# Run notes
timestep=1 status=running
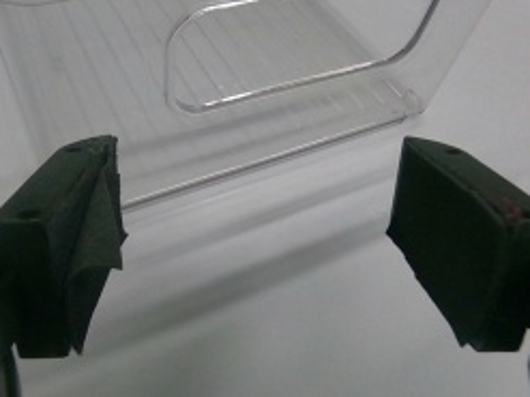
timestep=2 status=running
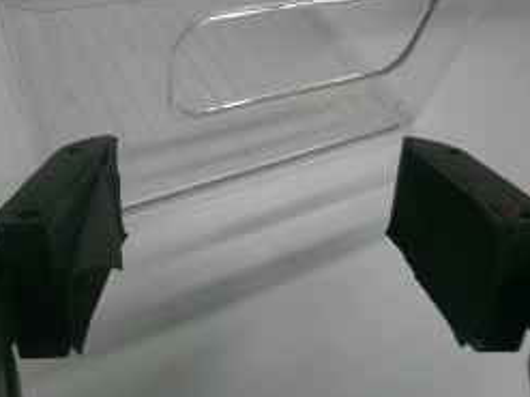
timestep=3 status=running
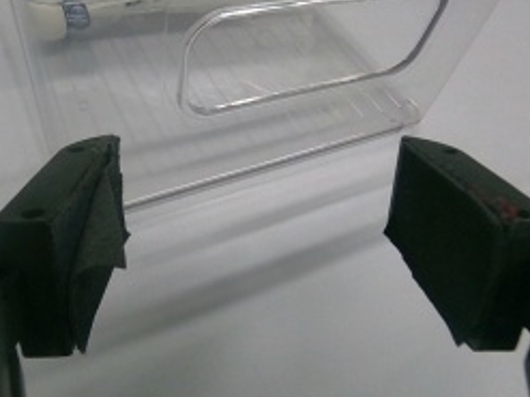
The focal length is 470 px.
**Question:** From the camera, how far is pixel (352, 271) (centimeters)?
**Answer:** 15.9 centimetres

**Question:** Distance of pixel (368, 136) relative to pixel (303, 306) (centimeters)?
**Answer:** 8.4 centimetres

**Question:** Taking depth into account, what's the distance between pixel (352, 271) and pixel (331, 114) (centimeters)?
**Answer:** 7.4 centimetres

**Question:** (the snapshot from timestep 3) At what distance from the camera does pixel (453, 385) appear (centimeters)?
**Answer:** 14.3 centimetres

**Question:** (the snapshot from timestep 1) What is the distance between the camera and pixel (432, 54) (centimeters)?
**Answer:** 18.5 centimetres

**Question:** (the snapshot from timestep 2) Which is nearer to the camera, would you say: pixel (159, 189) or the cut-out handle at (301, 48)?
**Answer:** Pixel (159, 189)

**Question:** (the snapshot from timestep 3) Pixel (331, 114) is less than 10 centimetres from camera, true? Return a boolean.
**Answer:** False

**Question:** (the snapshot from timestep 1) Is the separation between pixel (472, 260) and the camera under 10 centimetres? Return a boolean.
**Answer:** True

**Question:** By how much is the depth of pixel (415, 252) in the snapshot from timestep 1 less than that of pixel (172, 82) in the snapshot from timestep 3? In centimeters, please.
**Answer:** 2.4 centimetres

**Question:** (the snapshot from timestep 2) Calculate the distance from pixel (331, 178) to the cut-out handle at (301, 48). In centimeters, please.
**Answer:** 8.0 centimetres

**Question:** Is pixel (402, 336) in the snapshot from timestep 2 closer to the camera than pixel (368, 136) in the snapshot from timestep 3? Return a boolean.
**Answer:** True

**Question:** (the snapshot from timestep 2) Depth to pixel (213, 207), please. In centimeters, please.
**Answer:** 16.2 centimetres

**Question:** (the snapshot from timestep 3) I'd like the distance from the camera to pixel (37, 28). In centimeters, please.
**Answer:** 9.1 centimetres

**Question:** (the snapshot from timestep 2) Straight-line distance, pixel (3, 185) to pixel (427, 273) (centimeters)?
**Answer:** 13.2 centimetres

